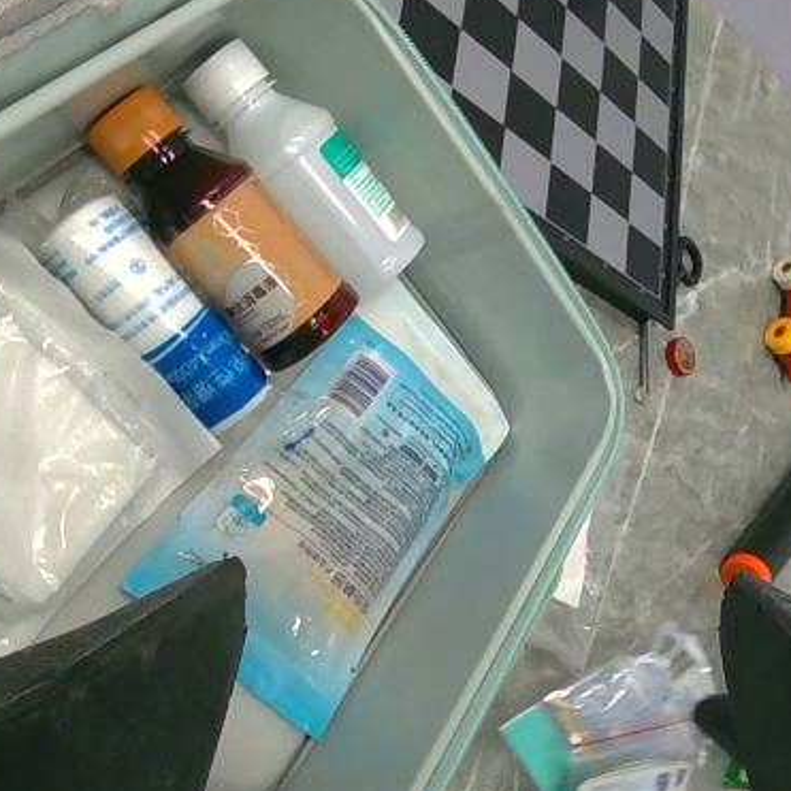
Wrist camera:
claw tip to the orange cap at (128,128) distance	21.7 centimetres.
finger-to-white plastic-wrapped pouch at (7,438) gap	17.8 centimetres.
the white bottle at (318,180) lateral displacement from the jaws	6.9 centimetres to the left.
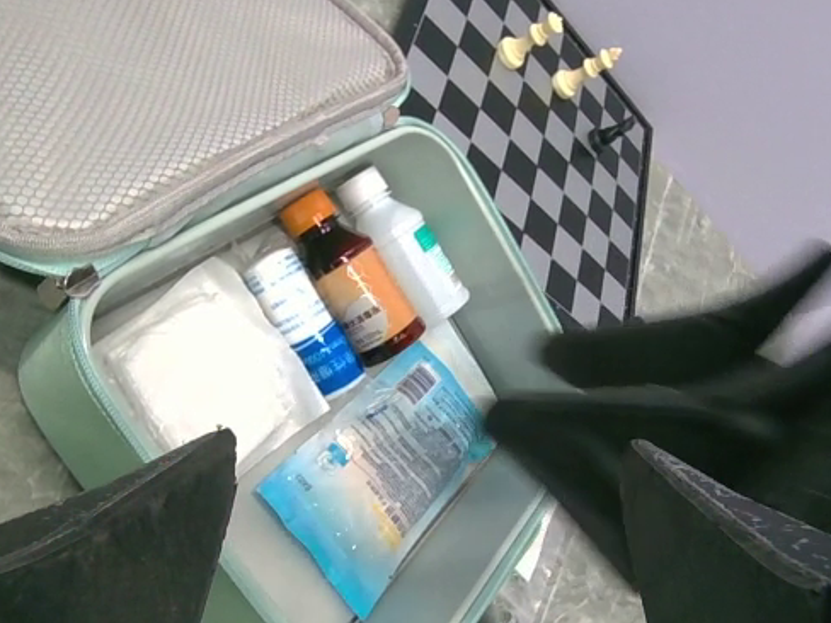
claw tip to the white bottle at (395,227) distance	26.6 centimetres.
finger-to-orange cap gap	24.8 centimetres.
